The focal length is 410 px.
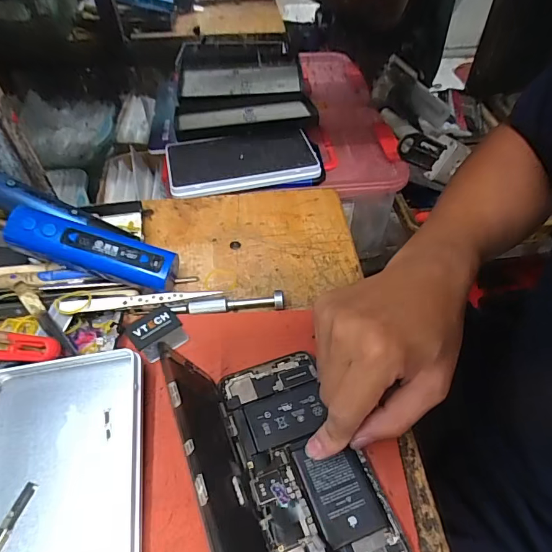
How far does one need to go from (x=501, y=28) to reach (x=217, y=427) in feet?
2.867

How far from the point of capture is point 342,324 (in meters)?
0.241

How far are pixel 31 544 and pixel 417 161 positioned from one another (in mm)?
553

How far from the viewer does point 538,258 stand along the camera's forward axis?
1.211 ft

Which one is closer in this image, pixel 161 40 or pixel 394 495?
pixel 394 495

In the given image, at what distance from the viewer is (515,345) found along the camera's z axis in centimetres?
37.2

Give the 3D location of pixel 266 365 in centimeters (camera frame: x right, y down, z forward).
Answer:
(-0.7, 6.9, 31.1)

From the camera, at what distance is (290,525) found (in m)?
0.234

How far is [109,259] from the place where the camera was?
13.34 inches

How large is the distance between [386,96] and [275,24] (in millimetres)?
251

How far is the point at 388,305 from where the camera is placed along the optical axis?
0.807 feet

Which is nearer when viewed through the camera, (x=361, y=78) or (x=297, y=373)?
(x=297, y=373)

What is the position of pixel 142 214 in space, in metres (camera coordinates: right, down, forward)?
(-0.139, -0.062, 0.447)

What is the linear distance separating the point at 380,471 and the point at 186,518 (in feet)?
0.413

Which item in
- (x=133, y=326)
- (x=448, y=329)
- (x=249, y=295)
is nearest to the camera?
(x=448, y=329)

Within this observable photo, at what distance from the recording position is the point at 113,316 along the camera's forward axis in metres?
0.356

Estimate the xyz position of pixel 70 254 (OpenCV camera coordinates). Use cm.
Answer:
(-16.3, -1.5, 34.0)

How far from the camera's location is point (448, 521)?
394 mm

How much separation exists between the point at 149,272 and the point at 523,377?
0.347 meters

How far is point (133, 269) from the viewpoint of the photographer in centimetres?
34.1

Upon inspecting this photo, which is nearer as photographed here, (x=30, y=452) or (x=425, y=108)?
(x=30, y=452)

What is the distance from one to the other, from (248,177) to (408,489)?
37.1 cm

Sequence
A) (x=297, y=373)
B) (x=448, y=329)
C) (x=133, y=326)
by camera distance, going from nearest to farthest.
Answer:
(x=448, y=329)
(x=297, y=373)
(x=133, y=326)
